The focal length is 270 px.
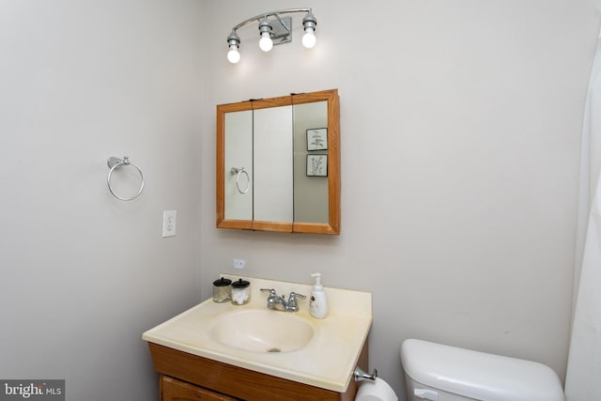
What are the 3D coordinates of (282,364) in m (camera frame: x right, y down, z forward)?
(-0.06, 0.52, 0.86)

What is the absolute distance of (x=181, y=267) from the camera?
4.67ft

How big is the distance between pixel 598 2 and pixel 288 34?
1.15 metres

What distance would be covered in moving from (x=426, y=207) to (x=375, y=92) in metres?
0.54

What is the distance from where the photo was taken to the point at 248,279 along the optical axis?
1430 mm

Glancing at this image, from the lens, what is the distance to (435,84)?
110 cm

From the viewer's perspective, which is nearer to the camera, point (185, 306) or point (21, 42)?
point (21, 42)

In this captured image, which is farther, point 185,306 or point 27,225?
point 185,306

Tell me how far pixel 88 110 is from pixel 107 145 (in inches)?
5.3

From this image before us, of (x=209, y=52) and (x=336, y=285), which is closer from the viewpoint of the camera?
(x=336, y=285)

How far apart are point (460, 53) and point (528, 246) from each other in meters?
0.78

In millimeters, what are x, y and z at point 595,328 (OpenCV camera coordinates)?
(886, 383, 808)

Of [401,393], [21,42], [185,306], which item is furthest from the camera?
[185,306]

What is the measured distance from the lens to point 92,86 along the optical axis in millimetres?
1007

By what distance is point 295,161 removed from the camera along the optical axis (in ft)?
4.24

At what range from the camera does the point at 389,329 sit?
1.19 meters

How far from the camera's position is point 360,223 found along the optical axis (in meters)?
1.22

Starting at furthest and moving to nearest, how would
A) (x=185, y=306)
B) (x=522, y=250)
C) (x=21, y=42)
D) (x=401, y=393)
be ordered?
(x=185, y=306), (x=401, y=393), (x=522, y=250), (x=21, y=42)

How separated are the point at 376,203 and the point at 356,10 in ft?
2.85

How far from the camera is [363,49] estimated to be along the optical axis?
1200mm

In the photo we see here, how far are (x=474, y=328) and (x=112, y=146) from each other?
5.26 ft

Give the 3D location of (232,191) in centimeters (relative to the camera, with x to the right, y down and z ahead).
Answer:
(-36, -5, 141)

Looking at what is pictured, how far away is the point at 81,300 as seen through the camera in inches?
38.5
